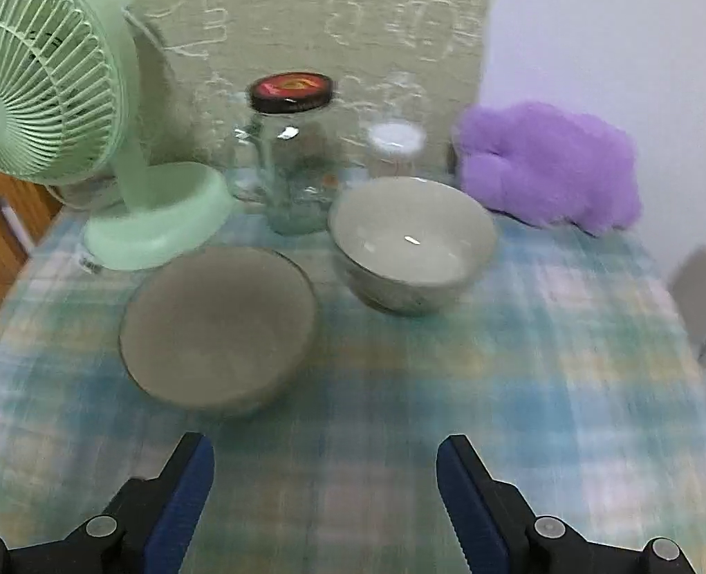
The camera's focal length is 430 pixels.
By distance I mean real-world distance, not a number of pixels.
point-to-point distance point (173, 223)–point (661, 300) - 499 millimetres
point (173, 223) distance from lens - 385 millimetres
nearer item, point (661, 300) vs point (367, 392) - point (367, 392)
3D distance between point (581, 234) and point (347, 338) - 291 millimetres
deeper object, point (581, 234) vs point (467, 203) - point (581, 234)
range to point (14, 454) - 234 millimetres
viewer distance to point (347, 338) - 319 millimetres
